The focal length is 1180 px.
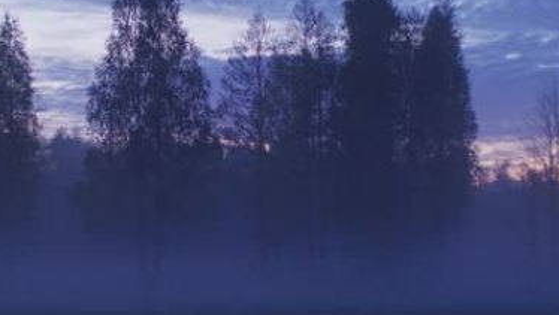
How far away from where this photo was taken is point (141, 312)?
3773 centimetres

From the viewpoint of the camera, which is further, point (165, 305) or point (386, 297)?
point (386, 297)

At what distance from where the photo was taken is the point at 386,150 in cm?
6148

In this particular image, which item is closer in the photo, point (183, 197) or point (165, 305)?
point (165, 305)

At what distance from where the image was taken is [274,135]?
61.6 meters

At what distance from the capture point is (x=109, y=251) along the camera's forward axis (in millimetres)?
64113

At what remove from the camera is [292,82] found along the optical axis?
6134 cm

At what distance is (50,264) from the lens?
218 ft

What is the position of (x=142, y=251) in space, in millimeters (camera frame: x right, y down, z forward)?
(-6405, 4409, 55137)

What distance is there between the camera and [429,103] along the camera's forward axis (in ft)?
207

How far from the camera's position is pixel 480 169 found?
68.4 meters

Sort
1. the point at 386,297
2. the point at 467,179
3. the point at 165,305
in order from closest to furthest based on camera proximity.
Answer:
the point at 165,305 < the point at 386,297 < the point at 467,179

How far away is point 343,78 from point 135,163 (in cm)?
1191

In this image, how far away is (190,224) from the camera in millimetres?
59450

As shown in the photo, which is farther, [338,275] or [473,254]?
[473,254]

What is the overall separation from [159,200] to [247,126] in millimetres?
7248

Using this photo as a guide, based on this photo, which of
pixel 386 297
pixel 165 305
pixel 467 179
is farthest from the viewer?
pixel 467 179

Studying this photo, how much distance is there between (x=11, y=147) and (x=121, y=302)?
14.9 metres

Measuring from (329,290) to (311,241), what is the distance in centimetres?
504

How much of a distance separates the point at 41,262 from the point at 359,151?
63.1 feet

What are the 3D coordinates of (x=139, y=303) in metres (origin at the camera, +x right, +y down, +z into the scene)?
(-5.47, 5.73, 46.16)

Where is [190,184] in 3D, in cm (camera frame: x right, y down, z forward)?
(-438, 133, 5799)

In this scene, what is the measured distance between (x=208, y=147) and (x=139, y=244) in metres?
5.78
